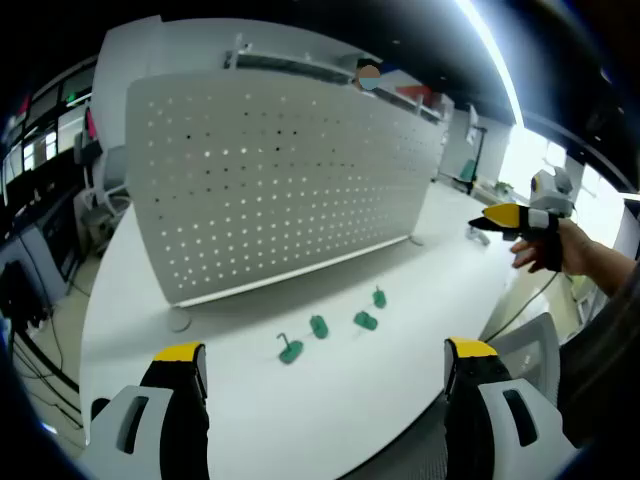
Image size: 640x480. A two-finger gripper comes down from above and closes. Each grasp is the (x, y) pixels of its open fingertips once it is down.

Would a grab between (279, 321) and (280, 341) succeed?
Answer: No

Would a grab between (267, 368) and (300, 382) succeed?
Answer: No

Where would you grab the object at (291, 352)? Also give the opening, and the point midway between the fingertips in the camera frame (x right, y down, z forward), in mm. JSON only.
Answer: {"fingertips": [[268, 334], [299, 355]], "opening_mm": 60, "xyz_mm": [-60, 153, 294]}

